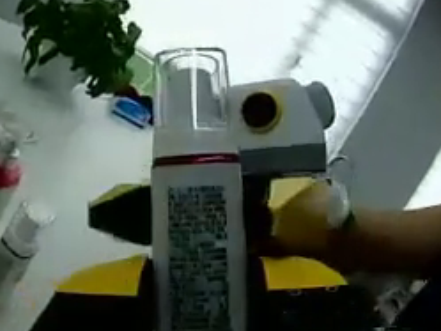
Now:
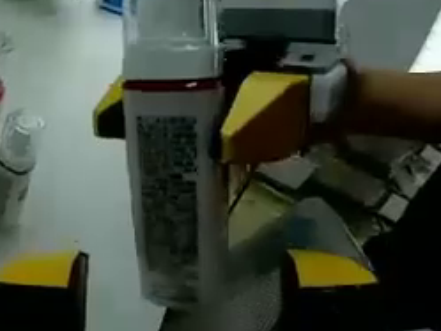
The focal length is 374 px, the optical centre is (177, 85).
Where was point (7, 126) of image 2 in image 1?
[19, 211]
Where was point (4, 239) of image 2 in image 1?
out of view
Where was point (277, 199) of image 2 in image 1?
hidden
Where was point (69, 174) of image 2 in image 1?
[64, 266]
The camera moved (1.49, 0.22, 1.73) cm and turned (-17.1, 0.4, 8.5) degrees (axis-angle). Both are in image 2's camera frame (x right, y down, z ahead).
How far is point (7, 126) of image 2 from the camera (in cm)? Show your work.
In image 1: (19, 211)
Lens distortion: too large to triangulate
Depth by eye ≈ 26.7 cm
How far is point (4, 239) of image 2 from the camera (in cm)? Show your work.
In image 1: out of view, so can't triangulate
Depth by eye ≈ 29.9 cm
